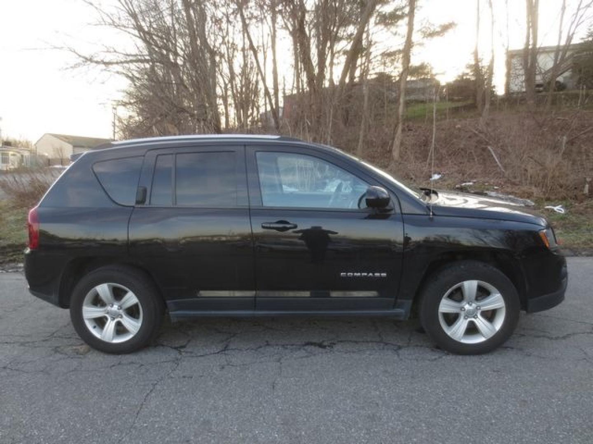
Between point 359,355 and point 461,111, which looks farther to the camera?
point 461,111

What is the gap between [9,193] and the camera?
14758 mm

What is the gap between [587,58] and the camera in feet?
61.5

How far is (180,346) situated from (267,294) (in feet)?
3.21

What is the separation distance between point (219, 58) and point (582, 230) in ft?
31.2

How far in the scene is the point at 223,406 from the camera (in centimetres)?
294

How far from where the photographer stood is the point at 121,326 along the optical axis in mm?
3750

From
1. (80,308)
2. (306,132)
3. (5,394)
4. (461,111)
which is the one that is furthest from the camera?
(461,111)

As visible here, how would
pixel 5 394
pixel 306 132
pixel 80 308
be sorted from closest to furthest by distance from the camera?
pixel 5 394
pixel 80 308
pixel 306 132

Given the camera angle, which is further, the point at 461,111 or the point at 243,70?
the point at 461,111

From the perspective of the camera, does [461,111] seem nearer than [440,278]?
No

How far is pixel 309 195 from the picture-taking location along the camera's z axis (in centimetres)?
371

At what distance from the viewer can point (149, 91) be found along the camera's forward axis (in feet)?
39.6

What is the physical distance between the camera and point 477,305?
356 centimetres

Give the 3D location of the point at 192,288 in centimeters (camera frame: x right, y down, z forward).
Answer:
(-89, 57, 368)

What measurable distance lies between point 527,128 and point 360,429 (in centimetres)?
1327

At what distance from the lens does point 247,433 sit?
2.65m

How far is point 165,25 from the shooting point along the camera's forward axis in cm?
1151

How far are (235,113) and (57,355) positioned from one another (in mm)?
9330

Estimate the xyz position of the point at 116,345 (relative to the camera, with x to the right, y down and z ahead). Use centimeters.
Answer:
(-155, 106, 370)

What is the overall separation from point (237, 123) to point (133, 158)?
8.62 meters

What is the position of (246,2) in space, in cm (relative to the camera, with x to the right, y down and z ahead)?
(-128, -561, 1095)

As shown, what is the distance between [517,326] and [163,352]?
10.6ft
